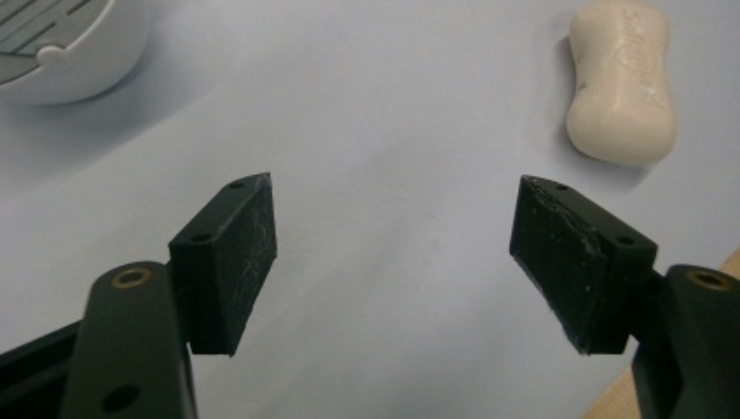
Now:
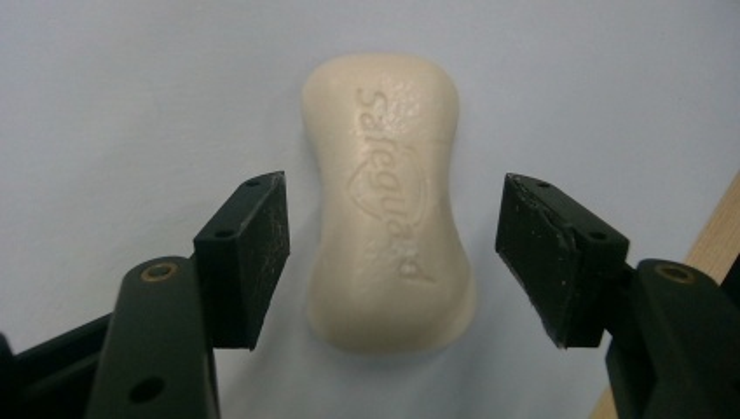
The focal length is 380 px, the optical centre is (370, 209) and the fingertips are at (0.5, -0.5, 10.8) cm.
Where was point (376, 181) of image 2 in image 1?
[632, 54]
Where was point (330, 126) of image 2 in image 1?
[603, 27]
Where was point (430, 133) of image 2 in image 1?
[660, 39]
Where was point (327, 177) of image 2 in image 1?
[593, 53]
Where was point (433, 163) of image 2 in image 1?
[661, 54]
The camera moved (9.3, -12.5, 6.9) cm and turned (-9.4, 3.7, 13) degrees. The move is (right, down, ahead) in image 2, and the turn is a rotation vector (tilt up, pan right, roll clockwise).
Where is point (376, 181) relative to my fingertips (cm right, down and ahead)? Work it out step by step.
In image 1: (632, 54)
Lens distortion: small
Without the rotation = (632, 54) rotated by (9.4, -3.7, -13) degrees = (570, -74)
Disparity in y = -74 - 181 = -255 px
Pixels from centre = -74 - 209 = -283 px
Depth = (focal length * move down - pixels from centre * move ahead) / disparity = (380 * (-12.5) - (-283) * 6.9) / (-255) = (-4750 - (-1952.7)) / (-255) = -2797.3 / (-255) = 11.0 cm
Right of the camera = (x - centre x) * depth / focal length = (376 - 370) * 11.0 / 380 = 0.2 cm
Down from the camera = (y - centre y) * depth / focal length = (181 - 209) * 11.0 / 380 = -0.8 cm
Offset = (right, down, depth) - fingertips = (0.2, -0.8, 11.0) - (0.5, -0.5, 10.8) = (-0.3, -0.3, 0.2) cm
Would closing now pinch that exact spot? yes
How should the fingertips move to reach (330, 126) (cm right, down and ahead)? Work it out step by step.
In image 1: (603, 27)
Lens distortion: small
Without the rotation = (603, 27) rotated by (9.4, -3.7, -13) degrees = (537, -99)
Disparity in y = -99 - 126 = -225 px
Pixels from centre = -99 - 209 = -308 px
Depth = (focal length * move down - pixels from centre * move ahead) / disparity = (380 * (-12.5) - (-308) * 6.9) / (-225) = (-4750 - (-2125.2)) / (-225) = -2624.8 / (-225) = 11.7 cm
Right of the camera = (x - centre x) * depth / focal length = (330 - 370) * 11.7 / 380 = -1.2 cm
Down from the camera = (y - centre y) * depth / focal length = (126 - 209) * 11.7 / 380 = -2.6 cm
Offset = (right, down, depth) - fingertips = (-1.2, -2.6, 11.7) - (0.5, -0.5, 10.8) = (-1.7, -2.1, 0.9) cm
Would closing now pinch that exact spot? maybe
